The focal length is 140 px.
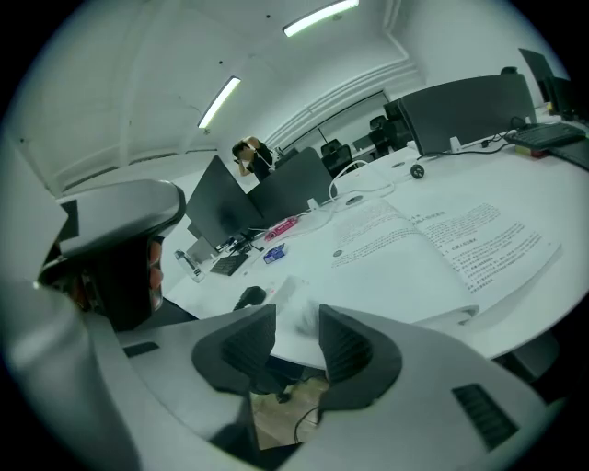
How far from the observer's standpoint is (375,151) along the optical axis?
2204 mm

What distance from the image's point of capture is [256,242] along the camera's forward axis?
0.769 metres

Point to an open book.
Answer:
[433,243]

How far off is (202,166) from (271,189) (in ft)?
12.230

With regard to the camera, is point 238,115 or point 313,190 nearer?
point 313,190

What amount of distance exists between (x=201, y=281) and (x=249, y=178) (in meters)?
3.688

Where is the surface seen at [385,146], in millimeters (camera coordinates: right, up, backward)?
(1571, 1596, -1993)

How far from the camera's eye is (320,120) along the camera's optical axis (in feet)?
8.681

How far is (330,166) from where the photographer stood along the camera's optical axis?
2113 millimetres

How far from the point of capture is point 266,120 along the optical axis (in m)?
2.603

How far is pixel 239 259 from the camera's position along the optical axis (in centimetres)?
61.4

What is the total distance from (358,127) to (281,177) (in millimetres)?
3309

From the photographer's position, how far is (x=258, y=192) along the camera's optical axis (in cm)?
69.7

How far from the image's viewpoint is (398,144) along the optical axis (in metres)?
0.958

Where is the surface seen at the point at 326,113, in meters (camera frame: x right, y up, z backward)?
(0.640, 2.686, -2.442)

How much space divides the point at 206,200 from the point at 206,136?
12.588 ft

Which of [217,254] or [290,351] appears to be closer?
[290,351]

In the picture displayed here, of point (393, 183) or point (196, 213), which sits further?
point (196, 213)
